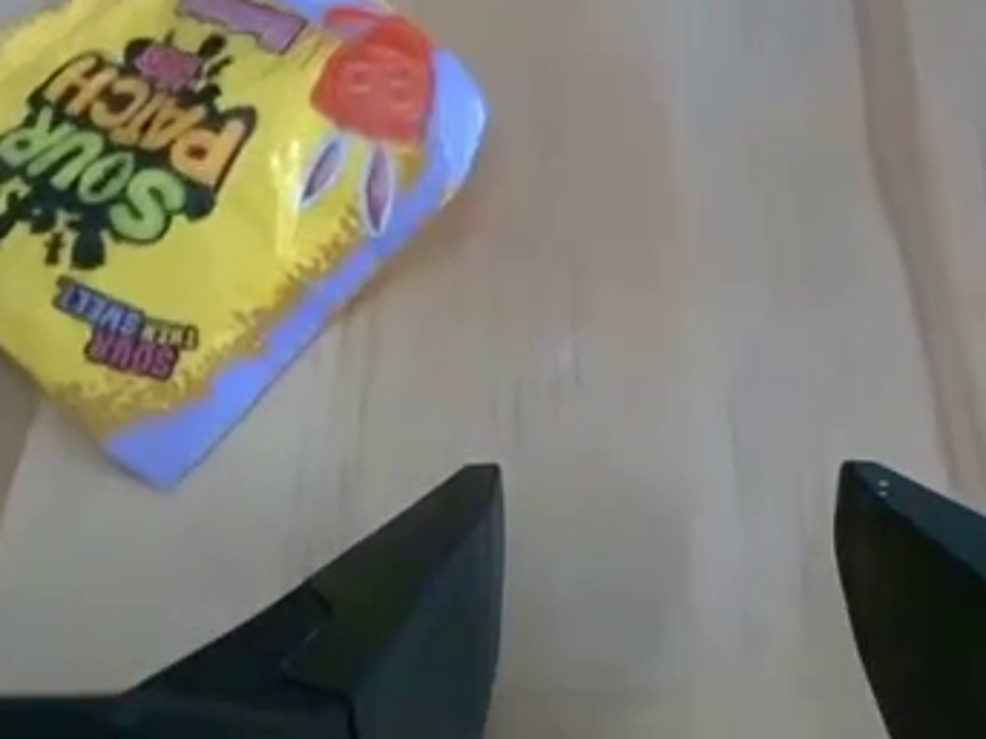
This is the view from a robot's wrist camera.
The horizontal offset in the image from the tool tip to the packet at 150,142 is 2.9 inches left.
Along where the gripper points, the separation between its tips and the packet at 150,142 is 1.4 inches.
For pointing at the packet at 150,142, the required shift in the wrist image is up.
